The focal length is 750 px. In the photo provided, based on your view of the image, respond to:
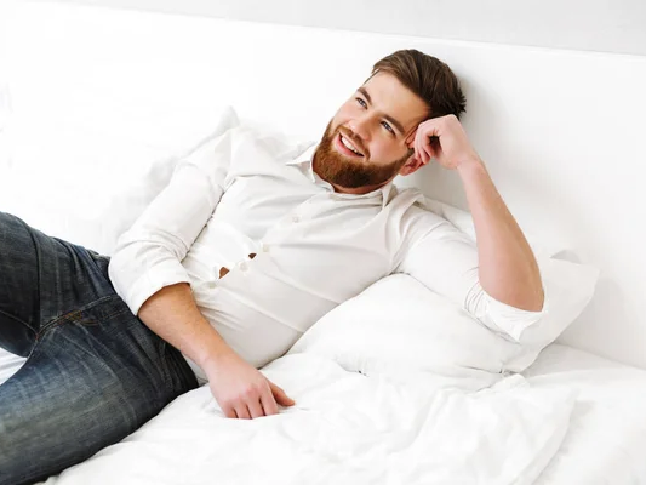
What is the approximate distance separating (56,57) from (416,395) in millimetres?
1784

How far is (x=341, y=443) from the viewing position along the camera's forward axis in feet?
3.51

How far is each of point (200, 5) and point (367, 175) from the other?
35.9 inches

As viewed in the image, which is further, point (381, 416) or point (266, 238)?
point (266, 238)

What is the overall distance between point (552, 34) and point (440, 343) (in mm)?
619

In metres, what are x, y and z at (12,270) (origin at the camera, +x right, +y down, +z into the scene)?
(-0.56, 0.05, 1.35)

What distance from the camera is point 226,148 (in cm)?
162

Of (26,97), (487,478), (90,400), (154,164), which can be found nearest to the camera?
(487,478)

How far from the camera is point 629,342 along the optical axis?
1.37m

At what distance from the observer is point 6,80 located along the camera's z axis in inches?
99.2

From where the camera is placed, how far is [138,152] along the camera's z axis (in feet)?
5.81

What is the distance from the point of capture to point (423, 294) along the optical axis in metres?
1.36

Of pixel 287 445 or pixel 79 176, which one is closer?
pixel 287 445

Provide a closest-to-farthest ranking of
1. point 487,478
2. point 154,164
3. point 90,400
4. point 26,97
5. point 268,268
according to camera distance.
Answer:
point 487,478 < point 90,400 < point 268,268 < point 154,164 < point 26,97

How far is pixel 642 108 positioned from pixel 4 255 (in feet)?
3.76

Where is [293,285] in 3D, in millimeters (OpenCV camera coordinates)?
(-56, 83, 1435)

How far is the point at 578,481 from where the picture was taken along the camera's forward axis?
41.0 inches

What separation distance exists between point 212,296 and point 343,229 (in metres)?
0.29

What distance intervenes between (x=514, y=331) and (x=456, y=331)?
0.32ft

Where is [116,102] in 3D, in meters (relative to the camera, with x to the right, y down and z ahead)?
(-0.57, -0.39, 2.05)

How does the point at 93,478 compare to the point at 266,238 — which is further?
the point at 266,238

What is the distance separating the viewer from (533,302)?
4.09 ft

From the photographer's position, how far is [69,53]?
7.65ft
